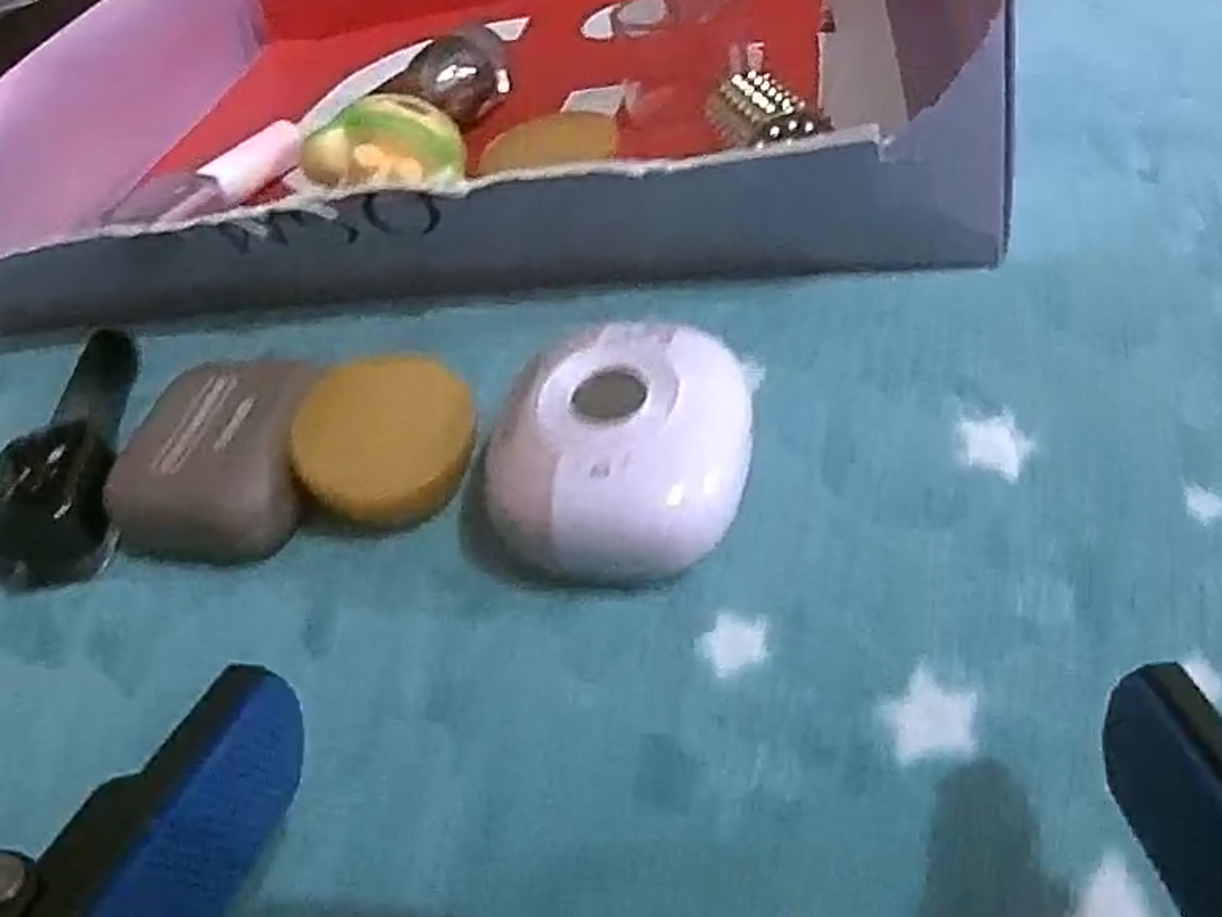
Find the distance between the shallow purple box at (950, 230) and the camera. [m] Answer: 0.21 m
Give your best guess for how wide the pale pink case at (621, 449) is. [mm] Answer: 46 mm
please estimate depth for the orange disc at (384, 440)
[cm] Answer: 18 cm
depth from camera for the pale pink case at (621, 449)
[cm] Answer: 16 cm
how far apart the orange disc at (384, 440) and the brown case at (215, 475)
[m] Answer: 0.04 m
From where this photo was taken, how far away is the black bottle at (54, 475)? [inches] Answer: 7 in
